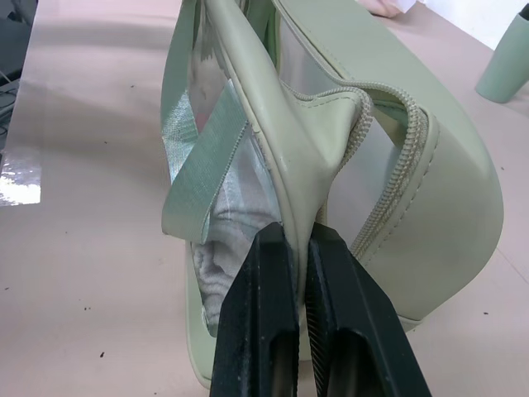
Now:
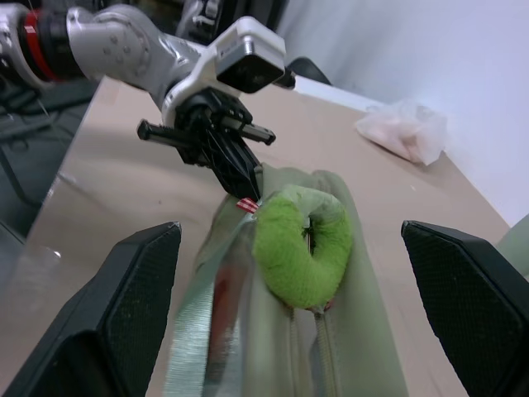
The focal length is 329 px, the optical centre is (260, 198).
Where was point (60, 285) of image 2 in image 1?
[50, 161]
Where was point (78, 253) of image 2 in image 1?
[60, 136]
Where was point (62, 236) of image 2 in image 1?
[40, 126]
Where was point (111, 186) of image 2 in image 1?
[77, 80]
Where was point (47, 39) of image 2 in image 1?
out of view
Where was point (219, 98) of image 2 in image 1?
out of view
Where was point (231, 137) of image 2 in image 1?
out of view
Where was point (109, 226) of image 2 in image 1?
[85, 111]
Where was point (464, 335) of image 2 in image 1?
on the gripper
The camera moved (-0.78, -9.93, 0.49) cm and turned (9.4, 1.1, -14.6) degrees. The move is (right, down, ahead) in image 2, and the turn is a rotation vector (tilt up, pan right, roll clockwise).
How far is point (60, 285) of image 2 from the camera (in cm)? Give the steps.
Match in image 1: (50, 161)
Lens distortion: small
With the camera's turn undone = (50, 161) rotated by (-9.4, -1.1, 14.6) degrees = (54, 162)
Disparity in y = 162 − 285 = -123 px
Pixels from centre = 162 − 198 = -36 px
Depth = (focal length × move down − pixels from centre × move ahead) / disparity = (329 × (-9.93) − (-36) × 0.49) / (-123) = (-3266.97 − (-17.64)) / (-123) = -3249.33 / (-123) = 26.4 cm
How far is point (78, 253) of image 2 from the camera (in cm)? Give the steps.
Match in image 1: (60, 136)
Lens distortion: small
With the camera's turn undone = (60, 136) rotated by (-9.4, -1.1, 14.6) degrees = (72, 142)
Disparity in y = 142 − 253 = -111 px
Pixels from centre = 142 − 198 = -56 px
Depth = (focal length × move down − pixels from centre × move ahead) / disparity = (329 × (-9.93) − (-56) × 0.49) / (-111) = (-3266.97 − (-27.44)) / (-111) = -3239.53 / (-111) = 29.2 cm
